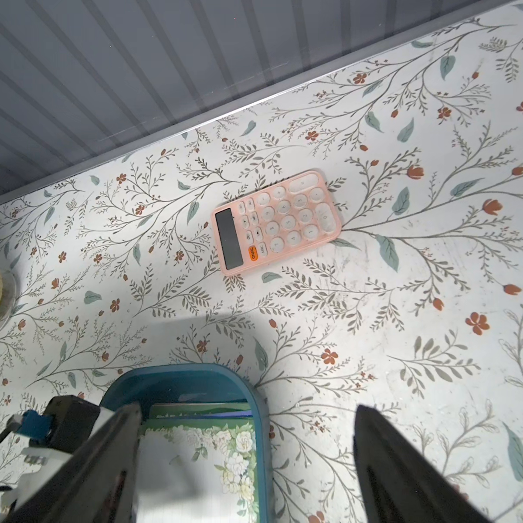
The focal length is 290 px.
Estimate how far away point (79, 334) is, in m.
0.396
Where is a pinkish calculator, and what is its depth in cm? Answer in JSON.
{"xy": [281, 220], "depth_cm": 33.5}
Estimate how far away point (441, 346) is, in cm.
25.8
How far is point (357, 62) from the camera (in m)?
0.389
